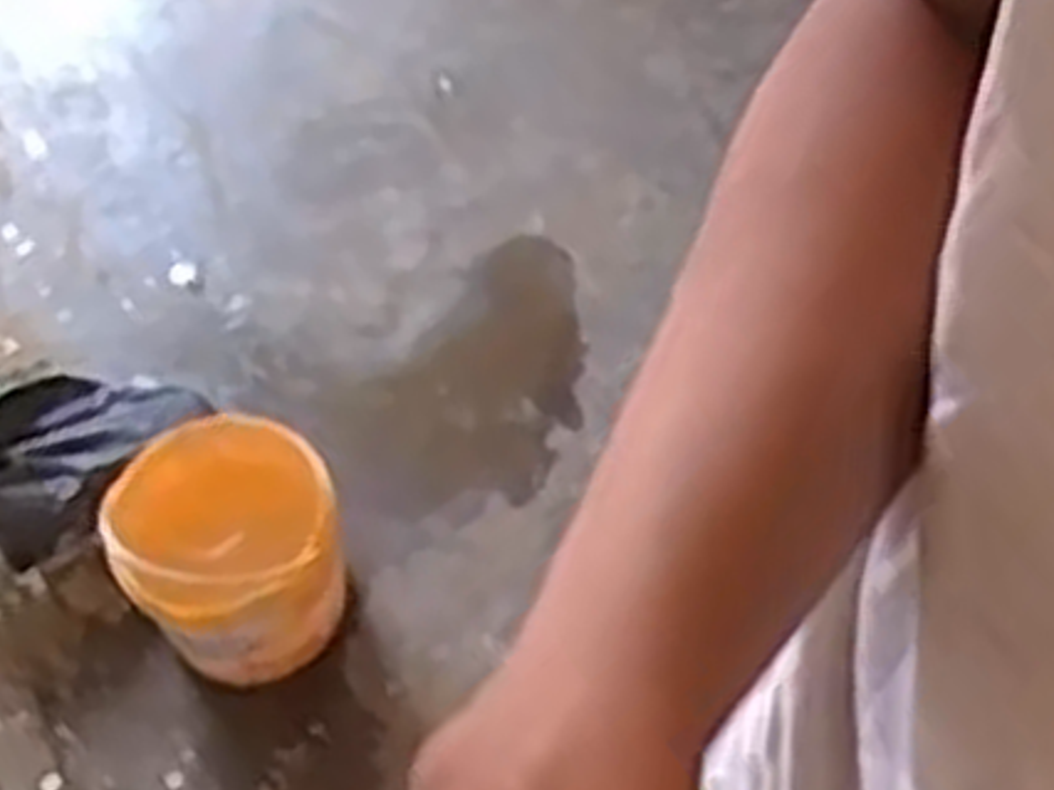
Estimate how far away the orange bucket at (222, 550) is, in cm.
147.5
